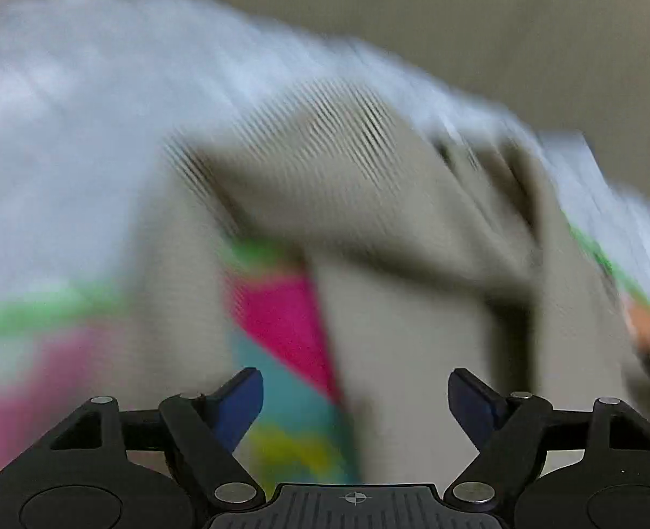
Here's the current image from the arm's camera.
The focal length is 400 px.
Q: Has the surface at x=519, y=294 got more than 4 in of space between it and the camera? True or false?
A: true
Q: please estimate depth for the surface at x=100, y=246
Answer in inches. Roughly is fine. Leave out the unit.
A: 9
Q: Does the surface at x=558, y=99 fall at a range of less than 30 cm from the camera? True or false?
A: false
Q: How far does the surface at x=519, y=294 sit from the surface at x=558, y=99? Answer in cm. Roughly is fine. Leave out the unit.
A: 39
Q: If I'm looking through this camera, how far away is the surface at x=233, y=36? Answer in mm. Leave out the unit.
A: 399
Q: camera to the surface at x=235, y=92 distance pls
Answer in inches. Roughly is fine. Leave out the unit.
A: 13
